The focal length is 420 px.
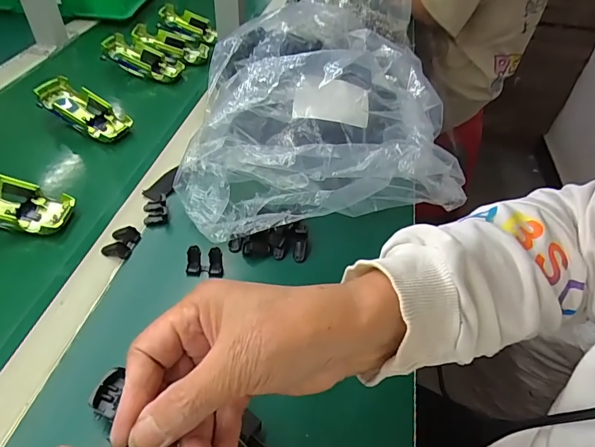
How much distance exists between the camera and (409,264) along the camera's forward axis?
0.243 m

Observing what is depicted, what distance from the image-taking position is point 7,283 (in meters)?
0.417

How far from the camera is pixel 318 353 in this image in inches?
7.93

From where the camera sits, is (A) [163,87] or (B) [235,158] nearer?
(B) [235,158]

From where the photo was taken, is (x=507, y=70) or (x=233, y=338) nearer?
(x=233, y=338)

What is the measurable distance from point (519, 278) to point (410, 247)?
0.230 feet

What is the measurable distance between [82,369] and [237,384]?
0.788 feet

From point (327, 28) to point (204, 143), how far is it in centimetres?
33.9

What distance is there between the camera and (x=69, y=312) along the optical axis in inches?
15.36

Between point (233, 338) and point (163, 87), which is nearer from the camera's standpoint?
point (233, 338)

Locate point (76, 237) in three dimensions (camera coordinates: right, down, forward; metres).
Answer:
(-0.247, 0.016, 0.469)

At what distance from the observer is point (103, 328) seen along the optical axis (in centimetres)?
39.3

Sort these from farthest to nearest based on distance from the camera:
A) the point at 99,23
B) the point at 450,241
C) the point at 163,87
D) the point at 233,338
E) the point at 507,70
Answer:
the point at 507,70 → the point at 99,23 → the point at 163,87 → the point at 450,241 → the point at 233,338

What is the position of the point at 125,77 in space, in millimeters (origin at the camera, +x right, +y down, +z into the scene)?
(-304, -259, 740)

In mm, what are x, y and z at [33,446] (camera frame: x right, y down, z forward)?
(-202, 170, 320)

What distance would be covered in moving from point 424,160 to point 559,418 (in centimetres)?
27.5

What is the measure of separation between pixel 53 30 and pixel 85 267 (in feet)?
1.873

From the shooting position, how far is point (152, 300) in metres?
0.439

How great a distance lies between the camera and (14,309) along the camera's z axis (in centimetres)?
40.4

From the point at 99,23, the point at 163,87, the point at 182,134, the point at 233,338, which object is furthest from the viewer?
the point at 99,23

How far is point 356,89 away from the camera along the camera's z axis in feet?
1.843

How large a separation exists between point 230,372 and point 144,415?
0.047m

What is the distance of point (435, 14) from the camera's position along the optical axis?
3.335ft
